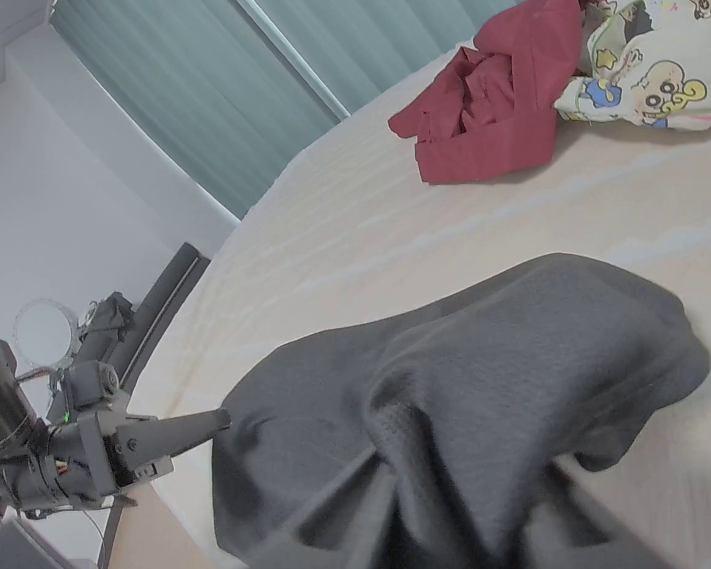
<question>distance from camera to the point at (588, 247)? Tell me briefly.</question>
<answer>From the viewpoint of this photo, the point at (588, 247) is 0.148 m away.</answer>
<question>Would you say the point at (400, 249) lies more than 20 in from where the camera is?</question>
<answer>no</answer>
